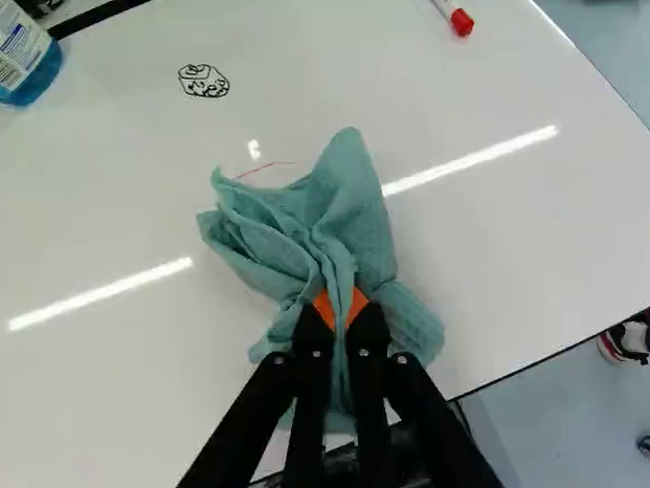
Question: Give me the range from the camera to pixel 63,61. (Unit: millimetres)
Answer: 353

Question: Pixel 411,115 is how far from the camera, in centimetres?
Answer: 26.4

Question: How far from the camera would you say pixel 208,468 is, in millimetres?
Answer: 79

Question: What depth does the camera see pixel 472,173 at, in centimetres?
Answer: 23.7

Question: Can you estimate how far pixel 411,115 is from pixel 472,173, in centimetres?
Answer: 8.8

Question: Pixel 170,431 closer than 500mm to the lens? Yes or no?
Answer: Yes

